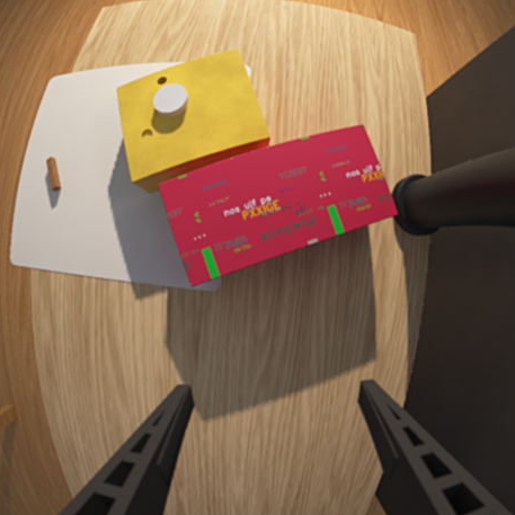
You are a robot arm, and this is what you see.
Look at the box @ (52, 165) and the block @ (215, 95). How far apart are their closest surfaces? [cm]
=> 13.8
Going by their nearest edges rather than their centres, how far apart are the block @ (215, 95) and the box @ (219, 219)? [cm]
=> 1.6
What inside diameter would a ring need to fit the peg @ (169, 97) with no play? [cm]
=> 4.0
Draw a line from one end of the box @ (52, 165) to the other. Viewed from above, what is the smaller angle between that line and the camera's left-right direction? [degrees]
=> 68
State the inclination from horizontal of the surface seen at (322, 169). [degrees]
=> 0
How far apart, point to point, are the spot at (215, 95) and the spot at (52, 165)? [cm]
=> 26.7
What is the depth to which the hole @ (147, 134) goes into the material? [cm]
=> 0.3
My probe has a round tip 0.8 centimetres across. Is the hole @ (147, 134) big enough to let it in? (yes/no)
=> Yes
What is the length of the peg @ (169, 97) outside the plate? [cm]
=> 1.1
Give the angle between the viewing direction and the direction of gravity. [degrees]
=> 2
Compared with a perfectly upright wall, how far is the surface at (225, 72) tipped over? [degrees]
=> 90
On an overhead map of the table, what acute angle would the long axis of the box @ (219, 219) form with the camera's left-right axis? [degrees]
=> 19
